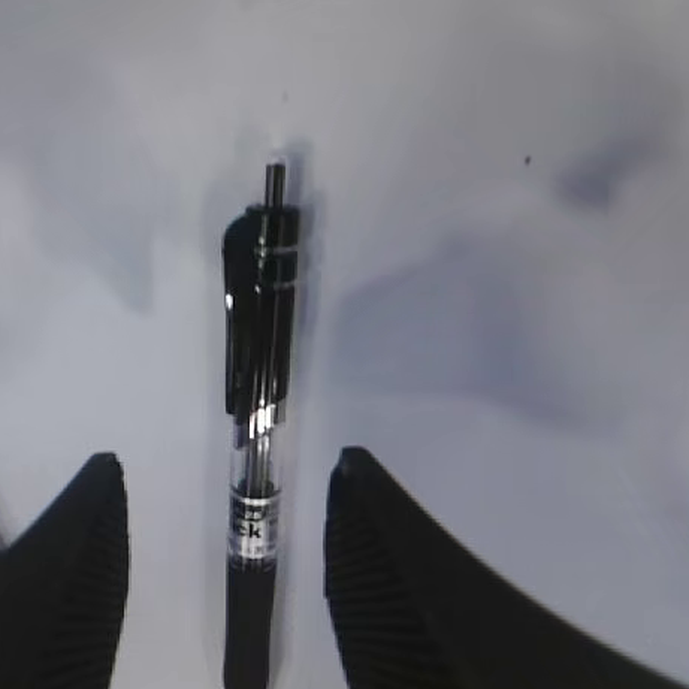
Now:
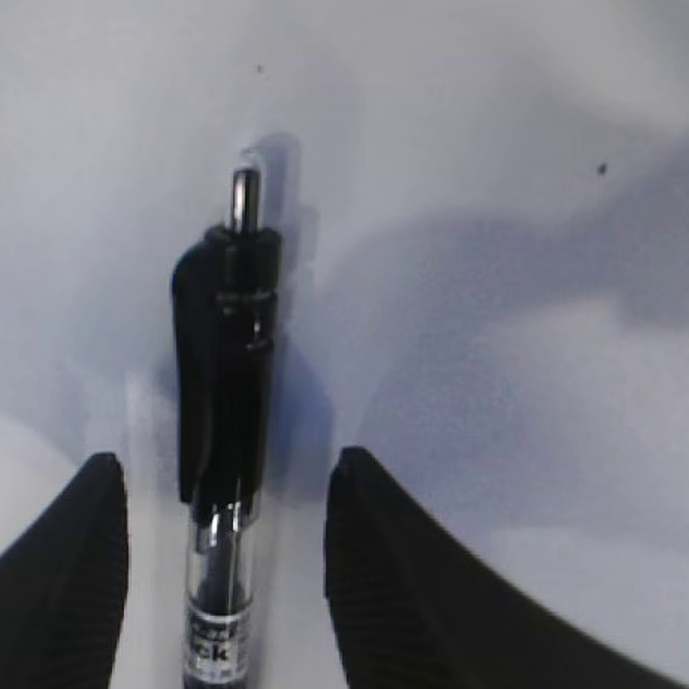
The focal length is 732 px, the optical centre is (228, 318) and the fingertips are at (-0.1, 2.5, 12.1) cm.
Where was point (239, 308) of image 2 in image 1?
[270, 257]
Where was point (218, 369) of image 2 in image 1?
[254, 304]
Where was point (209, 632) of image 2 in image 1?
[247, 513]
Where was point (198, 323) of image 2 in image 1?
[240, 274]
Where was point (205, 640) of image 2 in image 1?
[243, 520]
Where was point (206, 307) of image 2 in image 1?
[246, 259]
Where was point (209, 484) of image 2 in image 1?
[248, 392]
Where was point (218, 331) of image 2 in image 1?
[255, 277]
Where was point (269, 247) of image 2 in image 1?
[292, 215]
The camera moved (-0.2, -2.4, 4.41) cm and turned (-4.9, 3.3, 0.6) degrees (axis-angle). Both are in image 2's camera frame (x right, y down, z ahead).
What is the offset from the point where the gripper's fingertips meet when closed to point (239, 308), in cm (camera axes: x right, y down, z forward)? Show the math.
Same point in image 1: (270, 257)
Lens distortion: small
Without the rotation = (270, 257) rotated by (4.9, -3.3, -0.6) degrees = (227, 193)
Parallax in y = 193 − 308 = -115 px
Pixels from centre = 193 − 318 = -125 px
Depth = (focal length × move down − pixels from centre × move ahead) ÷ parallax = (732 × (-2.4) − (-125) × 4.41) ÷ (-115) = (-1756.8 − (-551.25)) ÷ (-115) = -1205.55 ÷ (-115) = 10.5 cm
Right of the camera = (x − centre x) × depth ÷ focal length = (239 − 228) × 10.5 ÷ 732 = 0.2 cm
Down from the camera = (y − centre y) × depth ÷ focal length = (308 − 318) × 10.5 ÷ 732 = -0.1 cm
Offset = (right, down, depth) − fingertips = (0.2, -0.1, 10.5) − (-0.1, 2.5, 12.1) = (0.3, -2.6, -1.6) cm
Between the fingers? no
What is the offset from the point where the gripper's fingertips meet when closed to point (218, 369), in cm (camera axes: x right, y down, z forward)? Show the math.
Same point in image 1: (254, 304)
Lens distortion: small
Without the rotation = (254, 304) rotated by (4.9, -3.3, -0.6) degrees = (211, 241)
Parallax in y = 241 − 369 = -128 px
Pixels from centre = 241 − 318 = -77 px
Depth = (focal length × move down − pixels from centre × move ahead) ÷ parallax = (732 × (-2.4) − (-77) × 4.41) ÷ (-128) = (-1756.8 − (-339.57)) ÷ (-128) = -1417.23 ÷ (-128) = 11.1 cm
Right of the camera = (x − centre x) × depth ÷ focal length = (218 − 228) × 11.1 ÷ 732 = -0.2 cm
Down from the camera = (y − centre y) × depth ÷ focal length = (369 − 318) × 11.1 ÷ 732 = 0.8 cm
Offset = (right, down, depth) − fingertips = (-0.2, 0.8, 11.1) − (-0.1, 2.5, 12.1) = (-0.1, -1.7, -1.0) cm
Between the fingers? no
